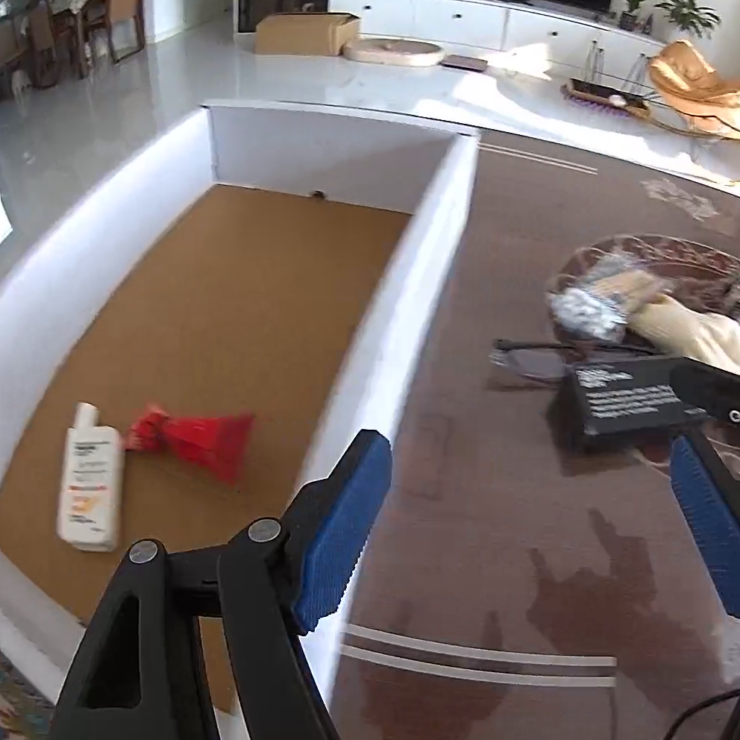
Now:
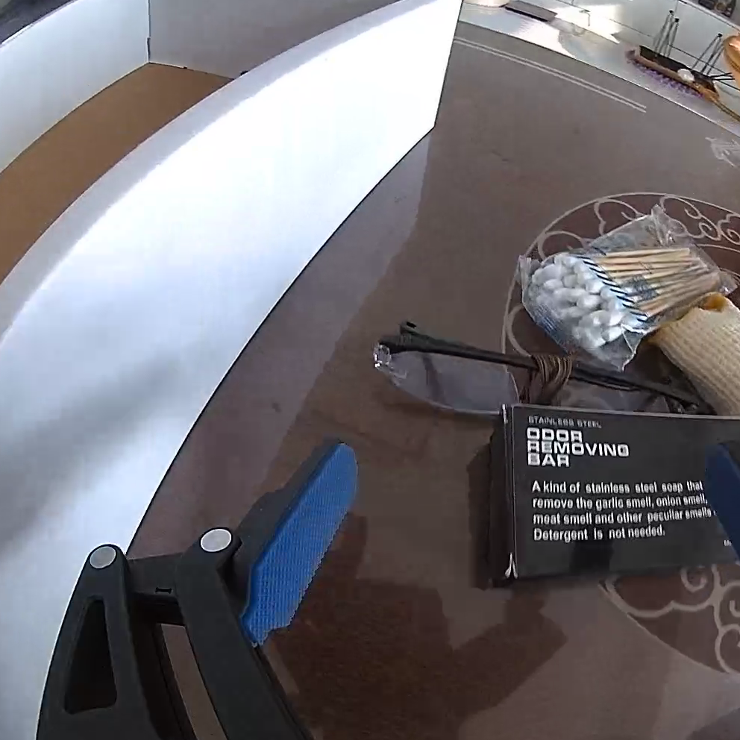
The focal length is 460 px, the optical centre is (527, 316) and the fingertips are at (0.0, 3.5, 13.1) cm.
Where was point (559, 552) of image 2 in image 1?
[609, 423]
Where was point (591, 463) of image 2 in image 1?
[613, 383]
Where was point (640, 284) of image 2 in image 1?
[616, 298]
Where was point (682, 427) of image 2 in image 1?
[655, 362]
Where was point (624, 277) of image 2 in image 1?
[607, 295]
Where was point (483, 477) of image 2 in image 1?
[555, 412]
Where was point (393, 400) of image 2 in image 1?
[502, 381]
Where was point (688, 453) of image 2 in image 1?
[661, 371]
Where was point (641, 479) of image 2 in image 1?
[639, 387]
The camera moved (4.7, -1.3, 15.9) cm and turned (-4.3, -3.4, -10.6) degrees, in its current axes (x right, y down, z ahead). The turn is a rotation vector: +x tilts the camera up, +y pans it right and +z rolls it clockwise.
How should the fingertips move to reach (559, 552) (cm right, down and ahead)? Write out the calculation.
Match in image 1: (609, 423)
Lens distortion: too large to triangulate
Depth ≈ 11.7 cm
Right of the camera ≈ 0.9 cm
Down from the camera ≈ 6.6 cm
From the fingertips = (right, down, depth) - fingertips = (0.9, 6.6, 11.7) - (0.0, 3.5, 13.1) = (0.9, 3.1, -1.4) cm
Between the fingers? no
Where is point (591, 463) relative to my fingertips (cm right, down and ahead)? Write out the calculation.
Match in image 1: (613, 383)
Lens distortion: small
Without the rotation = (613, 383) rotated by (4.3, 3.4, 10.6) degrees = (630, 366)
Parallax in y = 366 - 463 = -97 px
Pixels from centre = 366 - 316 = 50 px
Depth = (focal length * move down - pixels from centre * move ahead) / parallax = (460 * (-1.3) - 50 * 15.9) / (-97) = (-598 - 795) / (-97) = -1393 / (-97) = 14.4 cm
Right of the camera ≈ 2.1 cm
Down from the camera ≈ 4.8 cm
From the fingertips = (right, down, depth) - fingertips = (2.1, 4.8, 14.4) - (0.0, 3.5, 13.1) = (2.1, 1.3, 1.3) cm
Between the fingers? maybe
